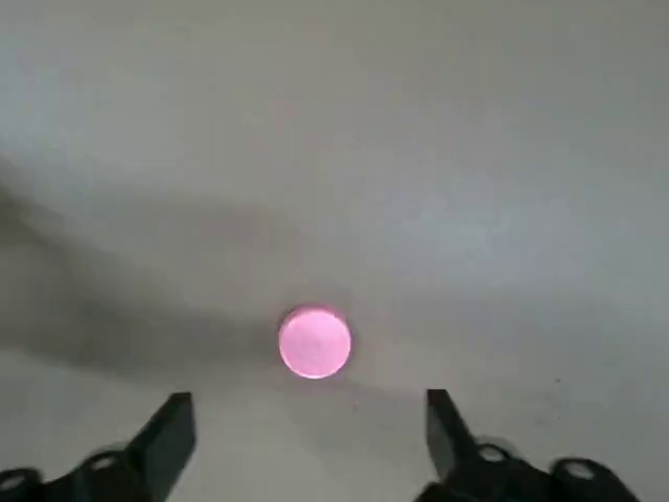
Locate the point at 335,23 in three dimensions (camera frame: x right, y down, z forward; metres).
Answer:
(-0.001, -0.126, 0.221)

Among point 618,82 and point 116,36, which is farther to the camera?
point 618,82

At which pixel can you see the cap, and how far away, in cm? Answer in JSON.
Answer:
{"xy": [315, 339], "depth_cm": 22.9}

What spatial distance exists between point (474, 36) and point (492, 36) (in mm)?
11

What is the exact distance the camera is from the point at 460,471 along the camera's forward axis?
0.299 ft

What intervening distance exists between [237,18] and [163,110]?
64 mm

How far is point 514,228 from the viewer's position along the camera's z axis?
24.0 cm

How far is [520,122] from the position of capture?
235 millimetres

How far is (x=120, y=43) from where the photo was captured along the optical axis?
212mm

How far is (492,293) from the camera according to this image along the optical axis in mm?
242

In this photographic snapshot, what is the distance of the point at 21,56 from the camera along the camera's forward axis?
208 millimetres

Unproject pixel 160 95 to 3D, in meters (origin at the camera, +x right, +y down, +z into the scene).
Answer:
(-0.094, -0.084, 0.216)

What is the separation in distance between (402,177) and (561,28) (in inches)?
5.03

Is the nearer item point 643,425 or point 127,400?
point 127,400

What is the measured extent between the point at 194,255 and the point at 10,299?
100 mm

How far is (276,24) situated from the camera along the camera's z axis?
21.9cm

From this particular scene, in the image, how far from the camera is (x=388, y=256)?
0.234 metres
